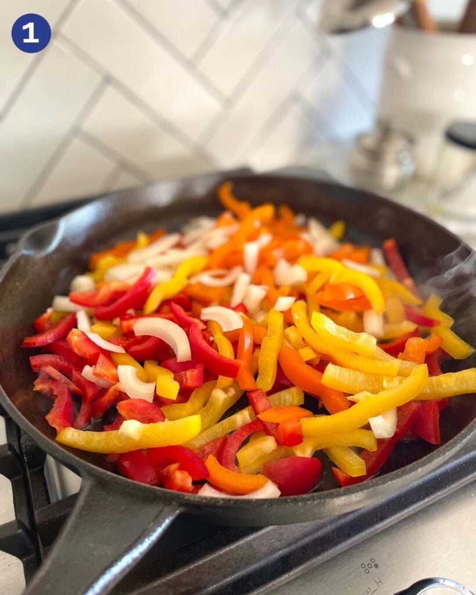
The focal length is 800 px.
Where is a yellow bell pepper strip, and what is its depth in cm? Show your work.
Position in the image: (128, 443)
Edge pixels: (58, 441), (199, 429)
Span in pixels = √((199 - 58)² + (441 - 429)²) = 142 px
Real span ≈ 7.9 cm
Distance from the camera = focal length · real span / span in pixels = 800 · 7.9 / 142 = 44.5 cm
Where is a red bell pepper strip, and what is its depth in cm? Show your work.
Position in the image: (382, 446)
Edge pixels: (344, 486), (420, 404)
Span in pixels = √((420 - 344)² + (486 - 404)²) = 112 px
Real span ≈ 6.5 cm
Distance from the camera = focal length · real span / span in pixels = 800 · 6.5 / 112 = 46.4 cm
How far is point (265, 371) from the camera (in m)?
0.488
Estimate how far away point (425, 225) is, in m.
0.592
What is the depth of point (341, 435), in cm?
46.1
